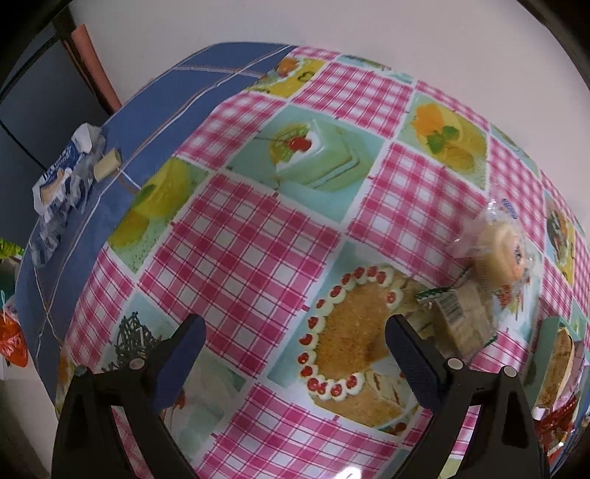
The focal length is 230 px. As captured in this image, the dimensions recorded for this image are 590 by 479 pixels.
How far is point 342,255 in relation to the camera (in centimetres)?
16.0

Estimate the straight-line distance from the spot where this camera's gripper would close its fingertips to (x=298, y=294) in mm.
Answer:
24

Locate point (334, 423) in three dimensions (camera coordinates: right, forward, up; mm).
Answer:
(28, 122, -117)

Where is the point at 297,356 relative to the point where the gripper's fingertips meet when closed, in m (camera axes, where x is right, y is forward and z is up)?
(0.002, 0.009, -0.034)

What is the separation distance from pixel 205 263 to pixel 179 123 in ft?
0.63

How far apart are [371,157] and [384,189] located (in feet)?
0.12

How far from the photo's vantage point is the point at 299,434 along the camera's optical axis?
0.12m

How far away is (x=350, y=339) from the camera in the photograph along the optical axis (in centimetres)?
14.1

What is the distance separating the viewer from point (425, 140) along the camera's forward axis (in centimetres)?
19.3

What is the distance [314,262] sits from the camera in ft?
0.52

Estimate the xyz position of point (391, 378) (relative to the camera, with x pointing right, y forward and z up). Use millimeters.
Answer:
(68, 130, -88)

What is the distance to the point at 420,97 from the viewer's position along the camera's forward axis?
208mm

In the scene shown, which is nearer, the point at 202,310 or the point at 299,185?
the point at 202,310

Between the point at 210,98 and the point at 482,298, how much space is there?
0.36 meters

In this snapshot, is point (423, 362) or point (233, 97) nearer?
point (423, 362)

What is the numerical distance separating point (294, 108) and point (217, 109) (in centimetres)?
9.2

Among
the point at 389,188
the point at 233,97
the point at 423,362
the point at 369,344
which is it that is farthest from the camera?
the point at 233,97

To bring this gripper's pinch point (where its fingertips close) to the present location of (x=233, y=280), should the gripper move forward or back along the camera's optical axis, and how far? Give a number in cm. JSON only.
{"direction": "forward", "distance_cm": 2.6}

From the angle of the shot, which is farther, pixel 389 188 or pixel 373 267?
pixel 389 188

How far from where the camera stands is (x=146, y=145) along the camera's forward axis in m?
0.21

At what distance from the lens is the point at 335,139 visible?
0.644ft

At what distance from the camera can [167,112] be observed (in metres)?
0.23

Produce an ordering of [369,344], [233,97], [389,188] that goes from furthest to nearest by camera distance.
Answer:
[233,97]
[389,188]
[369,344]

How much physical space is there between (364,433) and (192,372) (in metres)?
0.13

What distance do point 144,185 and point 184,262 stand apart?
0.11 metres

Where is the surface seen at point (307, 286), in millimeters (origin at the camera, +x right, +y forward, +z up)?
(10, 154, -23)

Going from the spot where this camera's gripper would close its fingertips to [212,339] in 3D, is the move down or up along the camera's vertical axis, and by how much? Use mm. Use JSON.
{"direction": "down", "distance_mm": 25}
